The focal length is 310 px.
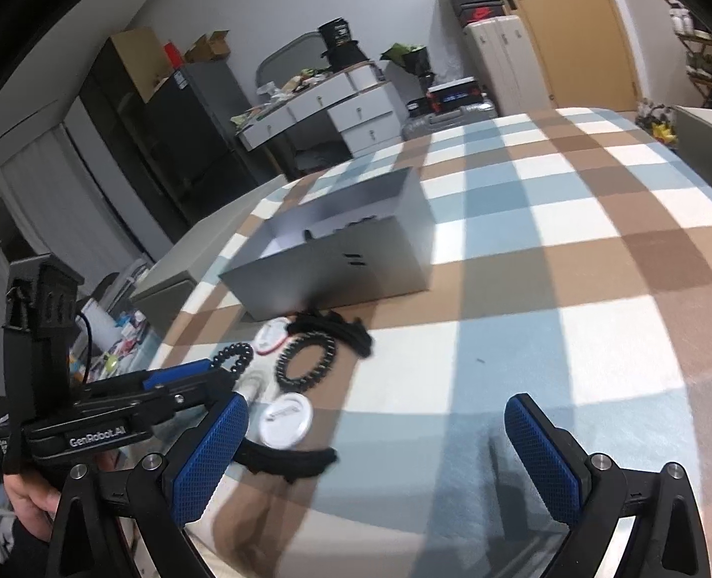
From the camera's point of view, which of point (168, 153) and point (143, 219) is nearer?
point (168, 153)

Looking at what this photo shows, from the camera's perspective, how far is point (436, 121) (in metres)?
1.222

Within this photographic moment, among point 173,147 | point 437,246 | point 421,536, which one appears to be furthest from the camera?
point 173,147

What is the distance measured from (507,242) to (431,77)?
1.793 m

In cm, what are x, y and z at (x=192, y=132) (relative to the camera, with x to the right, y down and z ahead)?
(-113.9, -108.5, 170.5)

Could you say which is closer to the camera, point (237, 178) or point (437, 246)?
point (437, 246)

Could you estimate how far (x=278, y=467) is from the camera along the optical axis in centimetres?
15.1

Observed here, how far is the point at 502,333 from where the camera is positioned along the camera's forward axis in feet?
0.521

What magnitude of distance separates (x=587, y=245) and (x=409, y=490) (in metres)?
0.194

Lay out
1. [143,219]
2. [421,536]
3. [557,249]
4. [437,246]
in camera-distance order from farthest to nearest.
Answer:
1. [143,219]
2. [437,246]
3. [557,249]
4. [421,536]

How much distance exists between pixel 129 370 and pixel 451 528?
2.996 feet

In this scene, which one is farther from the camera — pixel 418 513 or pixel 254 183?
pixel 254 183

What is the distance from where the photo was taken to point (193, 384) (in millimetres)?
156

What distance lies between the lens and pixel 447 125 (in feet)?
3.987

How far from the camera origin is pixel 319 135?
2.017 meters

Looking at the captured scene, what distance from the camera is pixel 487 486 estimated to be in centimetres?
10.3

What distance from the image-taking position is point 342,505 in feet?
0.412

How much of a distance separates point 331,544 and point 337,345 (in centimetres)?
13.5

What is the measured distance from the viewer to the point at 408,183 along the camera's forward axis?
0.222 meters

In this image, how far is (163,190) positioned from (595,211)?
9.339 ft

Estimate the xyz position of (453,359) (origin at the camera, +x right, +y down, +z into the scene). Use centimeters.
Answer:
(5.4, 3.9, 16.3)

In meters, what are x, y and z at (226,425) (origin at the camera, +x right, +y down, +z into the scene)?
(-0.045, 0.046, 0.091)

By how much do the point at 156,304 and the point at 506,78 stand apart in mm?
1672
